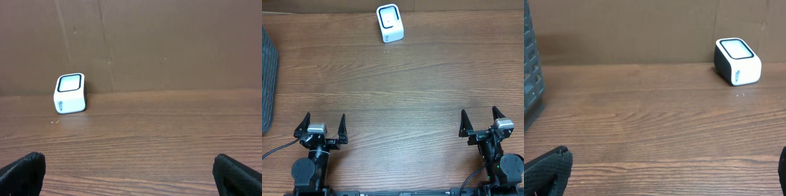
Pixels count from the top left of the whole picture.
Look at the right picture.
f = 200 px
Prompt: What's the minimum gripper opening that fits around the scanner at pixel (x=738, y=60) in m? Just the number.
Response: 0.122

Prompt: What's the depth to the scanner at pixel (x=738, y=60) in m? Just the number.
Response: 0.483

